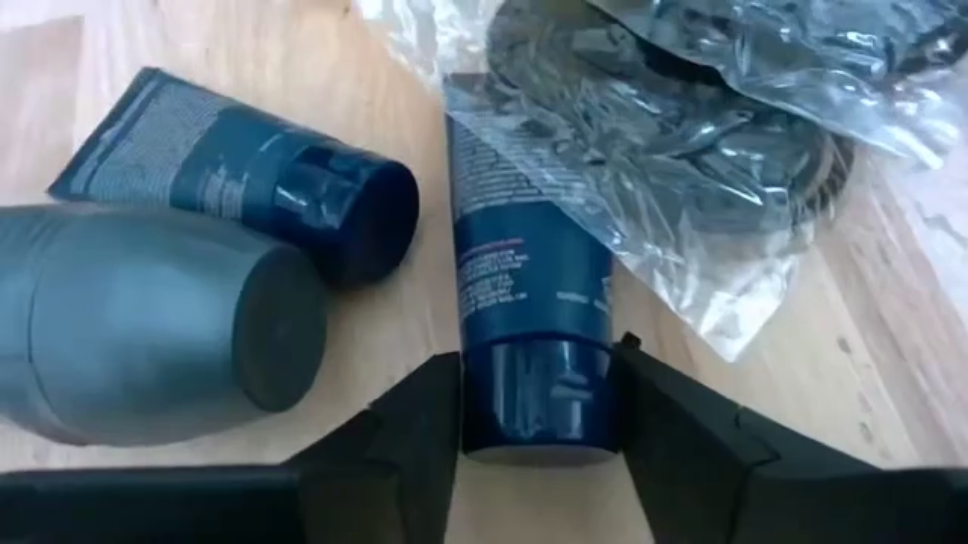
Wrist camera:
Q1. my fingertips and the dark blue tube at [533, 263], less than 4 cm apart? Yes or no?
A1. yes

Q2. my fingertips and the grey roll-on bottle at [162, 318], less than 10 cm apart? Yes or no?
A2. yes

